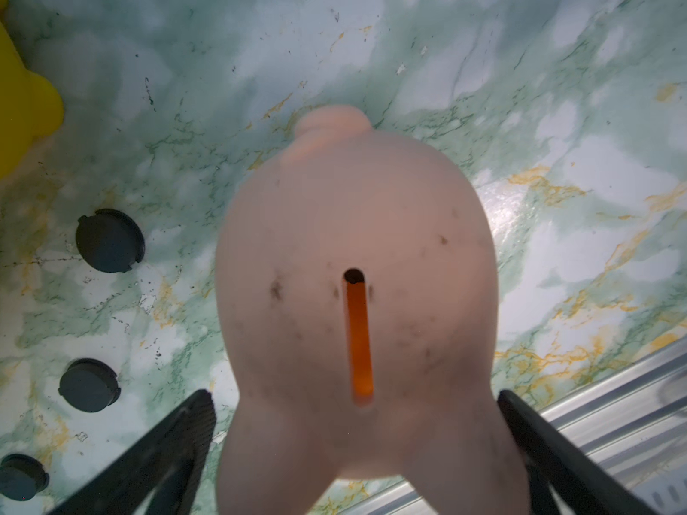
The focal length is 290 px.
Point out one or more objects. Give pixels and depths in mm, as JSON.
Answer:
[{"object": "pale pink piggy bank", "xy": [350, 250], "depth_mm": 63}]

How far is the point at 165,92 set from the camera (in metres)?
0.14

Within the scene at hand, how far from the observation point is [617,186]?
0.488 ft

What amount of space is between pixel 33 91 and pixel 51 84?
0.01 meters

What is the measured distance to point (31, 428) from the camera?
0.22 m

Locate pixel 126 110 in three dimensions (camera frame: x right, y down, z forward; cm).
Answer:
(-11.2, -7.1, 14.7)

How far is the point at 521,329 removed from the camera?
6.96 inches

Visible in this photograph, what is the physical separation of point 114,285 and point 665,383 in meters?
0.35

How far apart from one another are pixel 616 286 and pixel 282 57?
0.717ft

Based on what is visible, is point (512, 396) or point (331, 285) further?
point (512, 396)

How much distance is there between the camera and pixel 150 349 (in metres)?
0.19

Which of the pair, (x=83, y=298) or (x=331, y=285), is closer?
(x=331, y=285)

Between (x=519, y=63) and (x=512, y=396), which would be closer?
(x=512, y=396)

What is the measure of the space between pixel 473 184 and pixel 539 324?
9.2 centimetres

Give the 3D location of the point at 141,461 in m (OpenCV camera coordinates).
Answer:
(-0.047, 0.044, 0.070)

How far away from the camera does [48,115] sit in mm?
141

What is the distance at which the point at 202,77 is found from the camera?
0.462 ft

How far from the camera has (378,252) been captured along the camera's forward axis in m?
0.06
